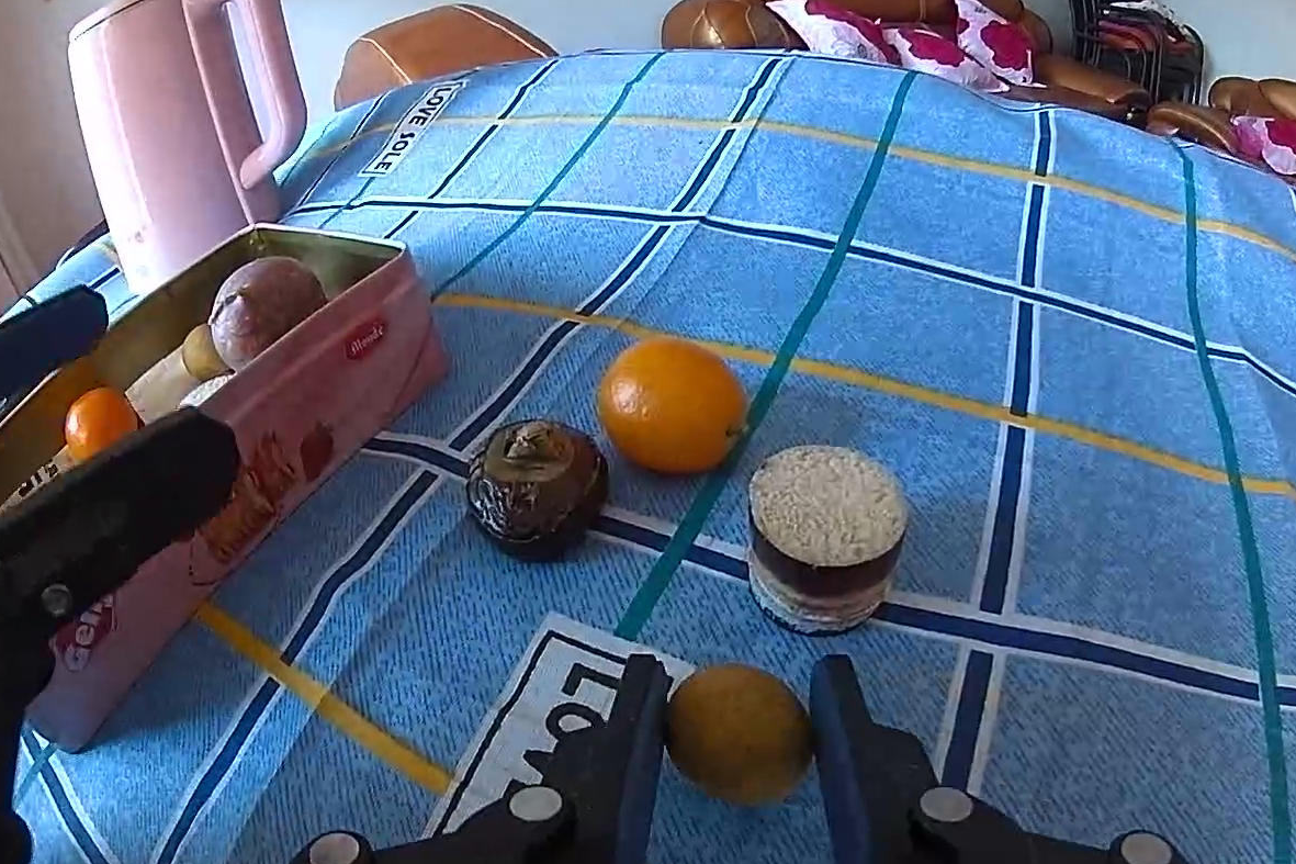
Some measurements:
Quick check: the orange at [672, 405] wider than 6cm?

No

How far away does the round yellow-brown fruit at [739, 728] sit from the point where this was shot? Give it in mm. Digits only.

107

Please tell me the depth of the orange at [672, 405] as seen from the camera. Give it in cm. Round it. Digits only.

17

